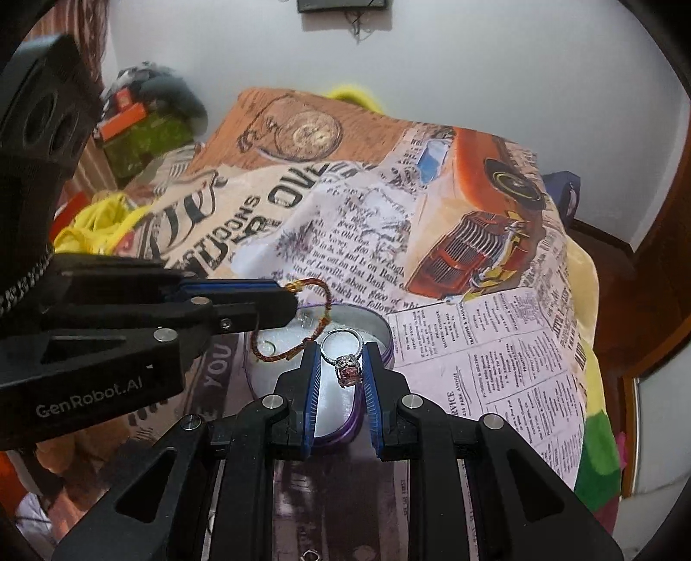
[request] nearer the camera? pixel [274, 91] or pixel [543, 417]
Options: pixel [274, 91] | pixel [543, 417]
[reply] pixel [543, 417]
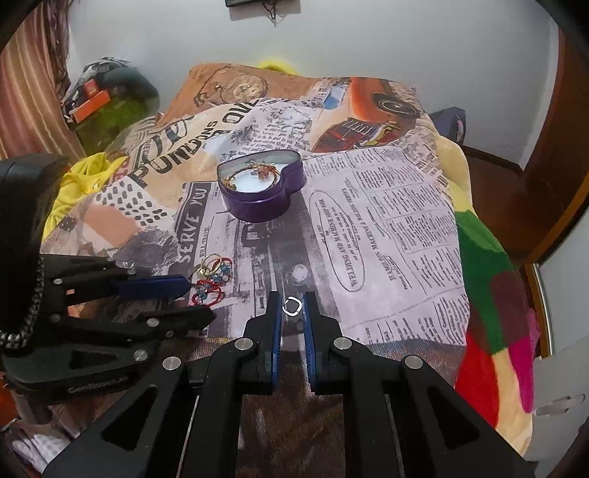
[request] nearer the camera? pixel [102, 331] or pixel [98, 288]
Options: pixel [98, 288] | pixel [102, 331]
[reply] pixel [102, 331]
